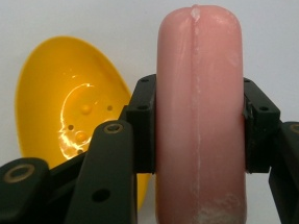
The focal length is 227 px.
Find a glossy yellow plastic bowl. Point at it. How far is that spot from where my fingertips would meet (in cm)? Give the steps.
Where the fingertips would meet: at (189, 89), depth ~ 10.8 cm
Glossy yellow plastic bowl: at (70, 115), depth ~ 16.6 cm
Forward = object depth - fingertip depth = 16.6 - 10.8 = 5.8 cm
Right of the fingertips ~ -8.5 cm
Down from the fingertips ~ 1.6 cm
Distance = sqrt(forward**2 + right**2 + down**2) = sqrt(5.8**2 + (-8.5)**2 + 1.6**2) = 10.4 cm
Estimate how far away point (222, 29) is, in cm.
8.1
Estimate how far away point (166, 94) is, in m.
0.08
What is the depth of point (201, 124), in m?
0.08
